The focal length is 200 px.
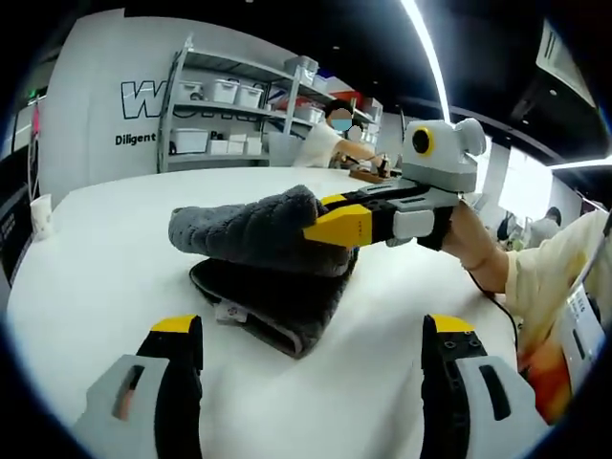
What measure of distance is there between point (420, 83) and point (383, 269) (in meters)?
4.69

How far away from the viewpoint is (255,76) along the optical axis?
2146mm

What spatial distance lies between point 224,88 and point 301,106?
1.49 metres

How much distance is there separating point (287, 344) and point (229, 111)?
2913 mm

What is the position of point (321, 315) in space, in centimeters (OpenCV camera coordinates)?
(1.2, 8.5, 18.8)

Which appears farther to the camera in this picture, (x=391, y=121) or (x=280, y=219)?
(x=391, y=121)

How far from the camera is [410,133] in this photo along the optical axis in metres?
0.17

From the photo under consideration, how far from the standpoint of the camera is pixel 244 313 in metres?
0.18

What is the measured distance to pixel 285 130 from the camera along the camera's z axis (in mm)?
2353

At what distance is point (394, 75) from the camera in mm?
2966

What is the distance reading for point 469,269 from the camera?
7.82 inches

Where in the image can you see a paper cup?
(40, 212)

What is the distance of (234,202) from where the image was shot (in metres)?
0.49

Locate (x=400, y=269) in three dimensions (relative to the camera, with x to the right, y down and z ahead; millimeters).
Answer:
(159, 70, 326)

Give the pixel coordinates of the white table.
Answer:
(86, 277)

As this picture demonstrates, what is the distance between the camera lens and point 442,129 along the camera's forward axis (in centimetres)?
13.5

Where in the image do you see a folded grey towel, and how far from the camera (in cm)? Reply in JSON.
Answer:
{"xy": [263, 263], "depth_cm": 15.3}

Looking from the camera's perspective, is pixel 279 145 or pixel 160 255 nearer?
pixel 160 255

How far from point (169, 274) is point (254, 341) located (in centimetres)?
14.4

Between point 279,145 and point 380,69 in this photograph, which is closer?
point 279,145
